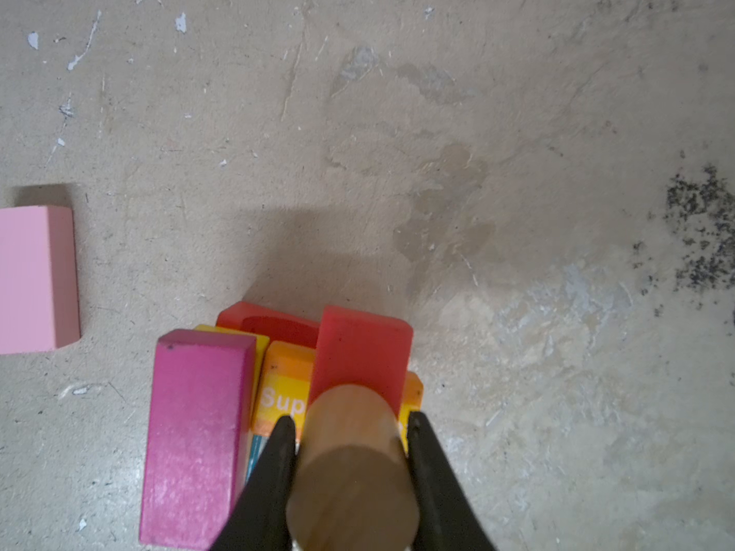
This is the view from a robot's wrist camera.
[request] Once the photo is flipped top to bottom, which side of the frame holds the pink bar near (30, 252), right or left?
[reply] left
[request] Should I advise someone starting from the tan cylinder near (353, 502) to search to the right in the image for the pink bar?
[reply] no
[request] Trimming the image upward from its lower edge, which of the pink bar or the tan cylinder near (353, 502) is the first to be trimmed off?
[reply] the tan cylinder
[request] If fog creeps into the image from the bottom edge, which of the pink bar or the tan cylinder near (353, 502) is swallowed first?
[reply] the tan cylinder
